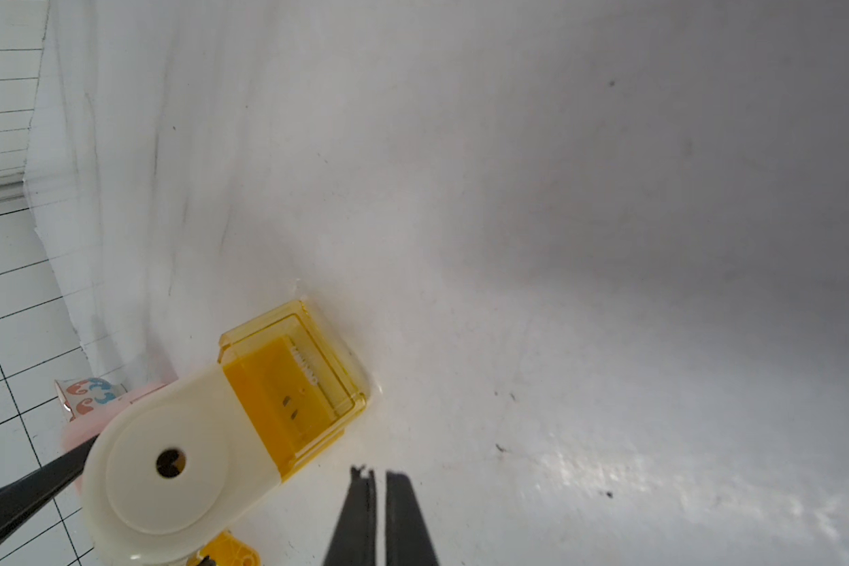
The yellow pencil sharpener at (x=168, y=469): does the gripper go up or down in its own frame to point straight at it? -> Down.
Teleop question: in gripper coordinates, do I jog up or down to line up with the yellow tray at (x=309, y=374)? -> Down.
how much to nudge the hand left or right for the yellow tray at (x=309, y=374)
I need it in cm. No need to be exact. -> Left: 3 centimetres.
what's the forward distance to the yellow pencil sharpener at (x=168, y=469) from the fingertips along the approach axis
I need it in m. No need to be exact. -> Roughly 0.04 metres.
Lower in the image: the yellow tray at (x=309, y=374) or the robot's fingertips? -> The robot's fingertips.
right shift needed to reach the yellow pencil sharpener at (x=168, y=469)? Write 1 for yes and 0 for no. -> 0
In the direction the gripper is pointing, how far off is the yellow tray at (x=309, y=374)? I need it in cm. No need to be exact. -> Roughly 7 centimetres.
